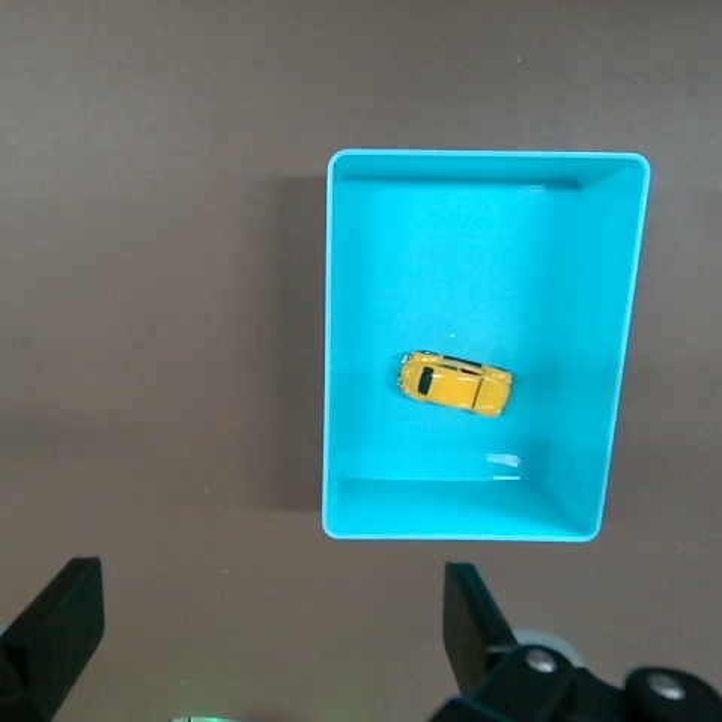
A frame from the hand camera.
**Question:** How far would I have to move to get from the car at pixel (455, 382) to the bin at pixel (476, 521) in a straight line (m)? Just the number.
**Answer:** 0.123

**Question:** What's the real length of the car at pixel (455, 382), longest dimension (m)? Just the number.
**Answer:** 0.103

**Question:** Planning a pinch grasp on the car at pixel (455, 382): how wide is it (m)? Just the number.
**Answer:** 0.045

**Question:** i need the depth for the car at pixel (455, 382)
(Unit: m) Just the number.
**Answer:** 0.532

